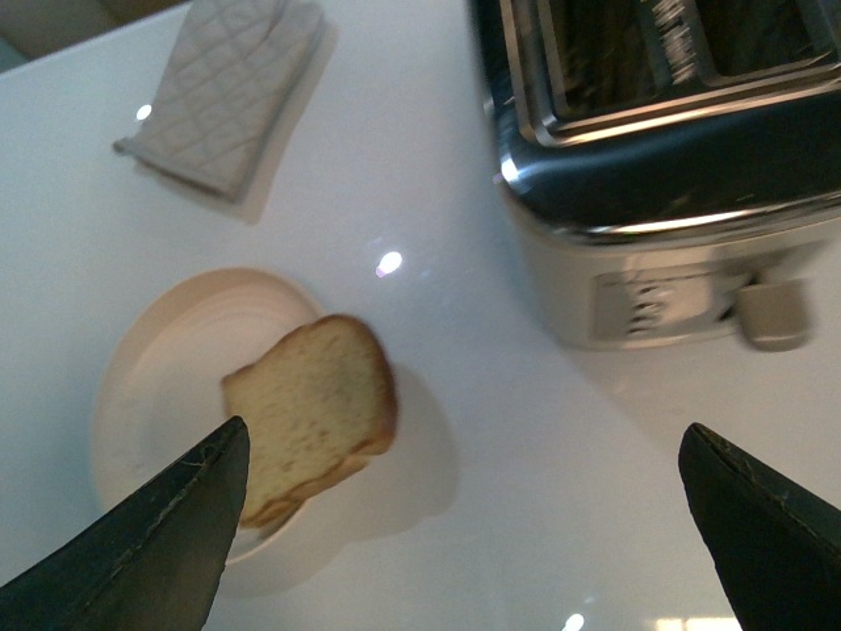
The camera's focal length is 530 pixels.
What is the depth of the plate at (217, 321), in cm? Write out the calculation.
Physical span ≈ 19.9 cm
Edge pixels: (93, 466), (269, 274)
Apparent span = sqrt((269 - 93)^2 + (466 - 274)^2) = 260 px
Depth = focal length * physical span / apparent span = 530 * 19.9 / 260 = 40.6 cm
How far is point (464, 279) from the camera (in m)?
0.403
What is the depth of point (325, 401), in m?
0.335
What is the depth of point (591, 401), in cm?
34.7
